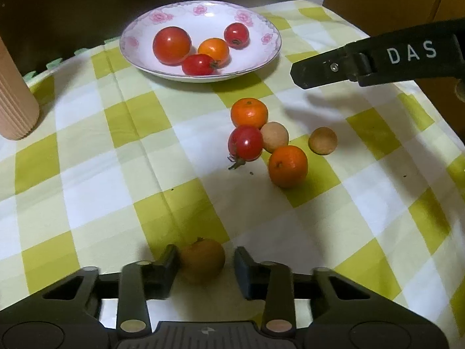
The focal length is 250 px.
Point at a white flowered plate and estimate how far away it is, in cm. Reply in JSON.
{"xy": [205, 19], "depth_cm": 28.1}
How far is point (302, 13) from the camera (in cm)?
30.9
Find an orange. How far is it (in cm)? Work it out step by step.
Pixel: (288, 162)
Edge pixels: (288, 145), (288, 188)
Span in pixels = 188 - 145 = 43 px
Real span ~ 3.3 cm
Distance from the camera = focal length * real span / span in pixels = 250 * 3.3 / 43 = 19.2 cm
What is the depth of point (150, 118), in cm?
22.5
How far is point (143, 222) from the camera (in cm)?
18.2
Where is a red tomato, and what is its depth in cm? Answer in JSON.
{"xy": [172, 43], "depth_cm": 22.0}
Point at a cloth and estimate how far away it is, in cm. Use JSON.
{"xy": [122, 173], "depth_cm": 20.0}
